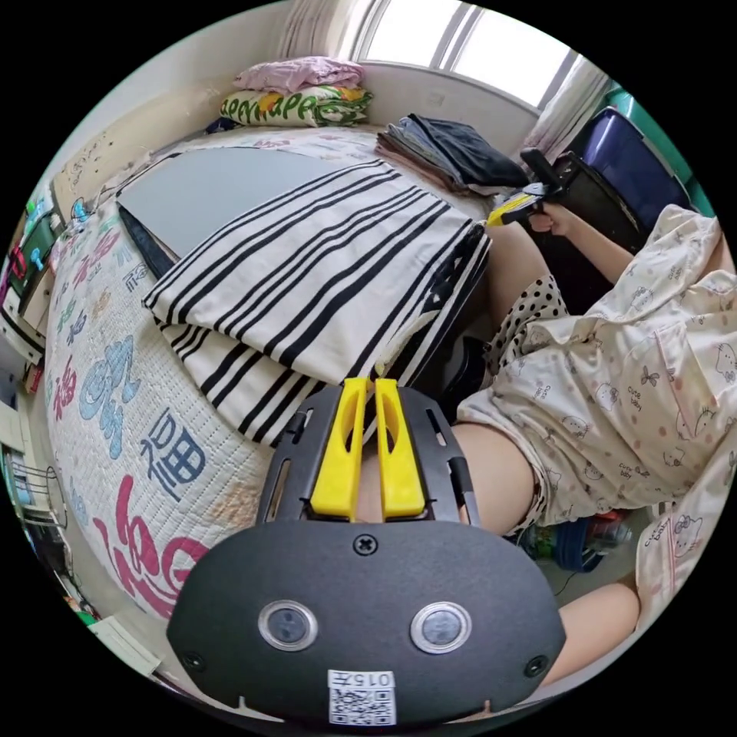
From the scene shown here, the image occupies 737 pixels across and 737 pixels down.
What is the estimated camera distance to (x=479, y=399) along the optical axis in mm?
385

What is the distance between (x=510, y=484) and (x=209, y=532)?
0.434 metres

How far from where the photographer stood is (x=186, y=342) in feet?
0.805

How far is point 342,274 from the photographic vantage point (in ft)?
1.045

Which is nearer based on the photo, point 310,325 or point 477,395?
point 310,325

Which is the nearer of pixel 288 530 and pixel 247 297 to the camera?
pixel 288 530

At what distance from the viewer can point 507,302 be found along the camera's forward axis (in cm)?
51.3

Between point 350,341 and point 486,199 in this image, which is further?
point 486,199

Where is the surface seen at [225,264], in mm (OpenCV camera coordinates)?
(-236, -181, 275)

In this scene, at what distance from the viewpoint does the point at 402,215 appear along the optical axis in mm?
412

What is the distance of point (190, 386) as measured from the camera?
23.1 centimetres

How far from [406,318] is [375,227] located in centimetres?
22.2

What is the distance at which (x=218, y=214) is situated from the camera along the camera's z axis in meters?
0.327

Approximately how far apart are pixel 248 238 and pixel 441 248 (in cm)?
37.8

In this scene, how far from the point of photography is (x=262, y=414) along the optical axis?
9.25 inches

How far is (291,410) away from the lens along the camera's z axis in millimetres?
245

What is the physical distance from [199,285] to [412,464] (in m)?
0.373

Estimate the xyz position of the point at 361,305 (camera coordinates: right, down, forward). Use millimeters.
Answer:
(-14, -102, 304)

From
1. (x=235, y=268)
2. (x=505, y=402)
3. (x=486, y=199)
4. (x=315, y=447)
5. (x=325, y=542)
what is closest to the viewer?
(x=325, y=542)

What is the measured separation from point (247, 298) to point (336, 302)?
0.131 metres

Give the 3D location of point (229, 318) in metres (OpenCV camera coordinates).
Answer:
(-0.193, -0.077, 0.251)

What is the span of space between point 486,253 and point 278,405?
0.562m

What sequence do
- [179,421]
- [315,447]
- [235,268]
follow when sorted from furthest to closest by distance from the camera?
[235,268], [179,421], [315,447]
